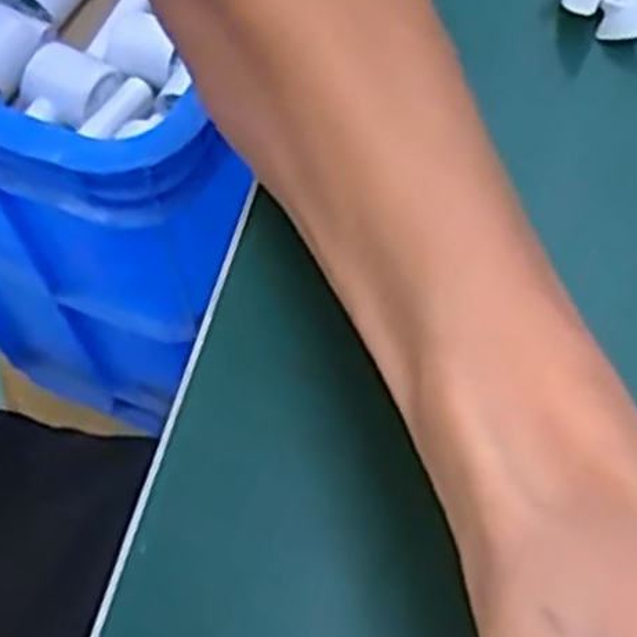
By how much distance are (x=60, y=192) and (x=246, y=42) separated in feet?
0.74

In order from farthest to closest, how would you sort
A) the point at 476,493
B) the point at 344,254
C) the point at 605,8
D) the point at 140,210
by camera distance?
the point at 140,210 > the point at 605,8 > the point at 344,254 > the point at 476,493

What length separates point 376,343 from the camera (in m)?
0.21

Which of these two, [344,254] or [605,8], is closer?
[344,254]

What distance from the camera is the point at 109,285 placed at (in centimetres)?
54.8

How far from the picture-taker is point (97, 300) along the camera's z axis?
0.56 metres

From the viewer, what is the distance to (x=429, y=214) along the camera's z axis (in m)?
0.20

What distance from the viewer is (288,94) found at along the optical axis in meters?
0.23

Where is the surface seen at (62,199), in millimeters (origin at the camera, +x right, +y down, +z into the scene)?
(-109, -52, 450)

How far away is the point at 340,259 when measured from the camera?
0.22 m

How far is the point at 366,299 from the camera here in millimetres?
211

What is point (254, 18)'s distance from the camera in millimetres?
235

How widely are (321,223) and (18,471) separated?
11.43 inches

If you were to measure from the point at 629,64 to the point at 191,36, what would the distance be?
13.1cm

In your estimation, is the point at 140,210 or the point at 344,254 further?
the point at 140,210

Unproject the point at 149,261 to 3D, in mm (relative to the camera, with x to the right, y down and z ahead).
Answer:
(-83, -29, 521)

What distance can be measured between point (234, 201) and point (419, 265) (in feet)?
0.94

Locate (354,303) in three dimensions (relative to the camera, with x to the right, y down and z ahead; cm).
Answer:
(0.8, -0.4, 21.6)

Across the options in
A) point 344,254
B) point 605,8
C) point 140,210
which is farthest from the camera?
point 140,210

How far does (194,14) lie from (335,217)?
0.270 ft

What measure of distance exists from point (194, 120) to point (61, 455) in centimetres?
17.1

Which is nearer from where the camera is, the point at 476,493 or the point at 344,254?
the point at 476,493

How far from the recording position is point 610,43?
0.994 feet
